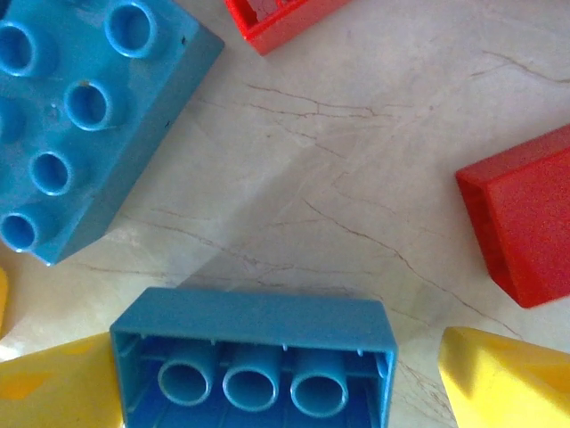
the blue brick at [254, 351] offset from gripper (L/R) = left 7 millimetres
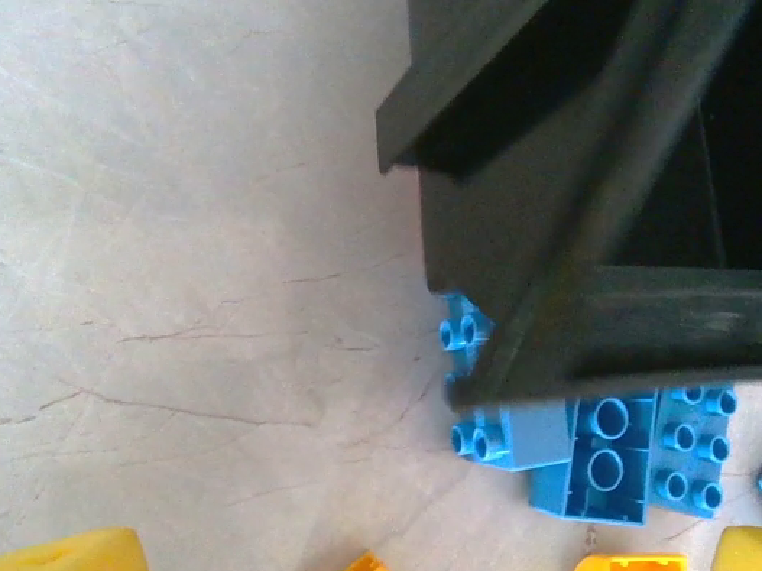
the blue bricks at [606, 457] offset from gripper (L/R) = right 57 millimetres
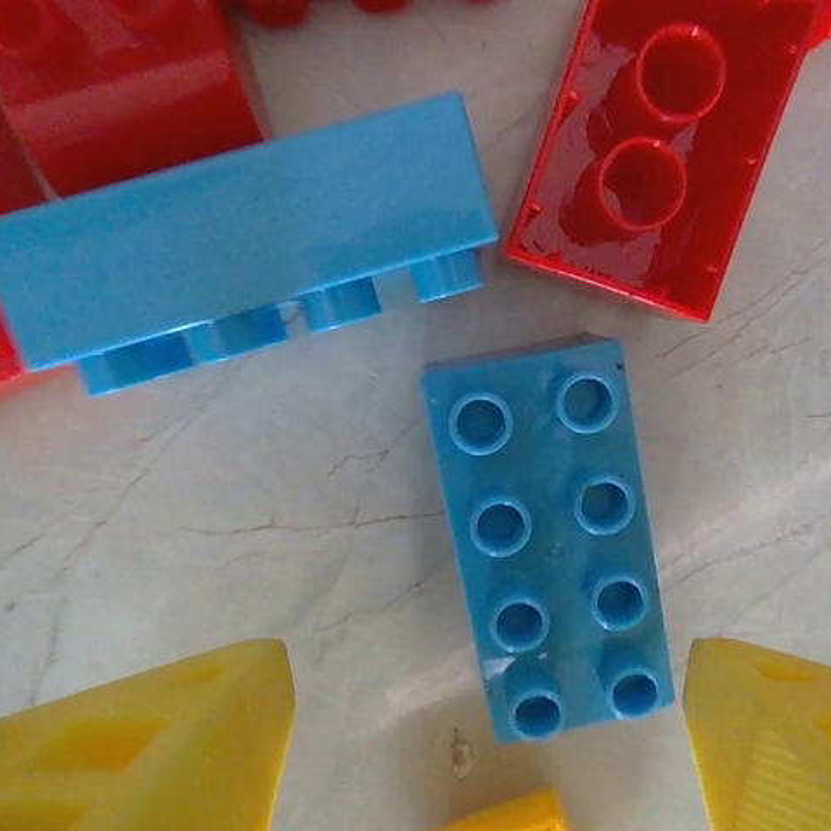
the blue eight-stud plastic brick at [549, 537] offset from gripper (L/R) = right 10 millimetres
